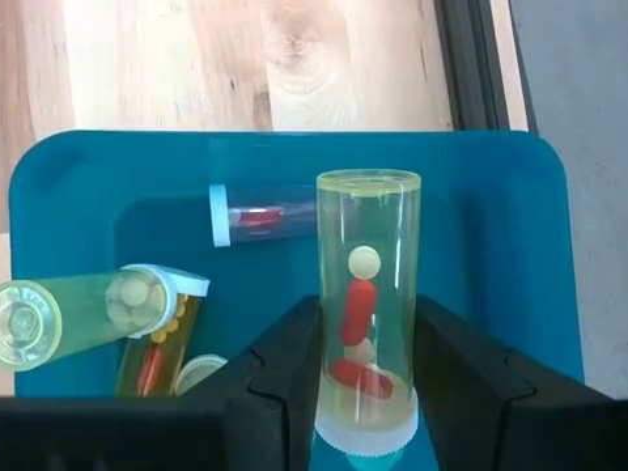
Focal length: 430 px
The TCP reaches the white cap at pixel (361, 438) after a tool-frame translation of 0 centimetres to the left, 2 centimetres down and 2 centimetres back.
Along the tool axis, the basket at pixel (76, 170) sits beyond the tool tip by 4 centimetres.
The TCP reaches the pale yellow pill bottle at pixel (76, 314) after a tool-frame translation of 8 centimetres to the left, 0 centimetres down and 0 centimetres forward.
Measured left/right from the fingertips, the basket at pixel (76, 170) sits 9 centimetres to the left.
The camera depth at the pale yellow-green pill bottle at pixel (365, 249) is 9 centimetres.
